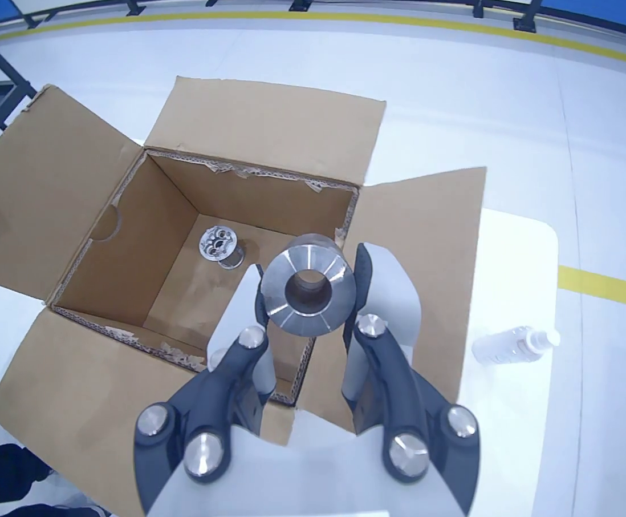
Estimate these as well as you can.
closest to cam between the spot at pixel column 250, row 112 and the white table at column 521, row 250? the spot at pixel column 250, row 112
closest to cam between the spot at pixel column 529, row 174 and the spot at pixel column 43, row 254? the spot at pixel column 43, row 254
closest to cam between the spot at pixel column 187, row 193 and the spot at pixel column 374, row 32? the spot at pixel column 187, row 193
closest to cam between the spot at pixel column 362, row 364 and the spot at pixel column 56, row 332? the spot at pixel column 362, row 364
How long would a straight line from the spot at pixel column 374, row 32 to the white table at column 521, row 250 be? approx. 1966 millimetres
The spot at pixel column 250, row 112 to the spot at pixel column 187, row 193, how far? approx. 174 millimetres
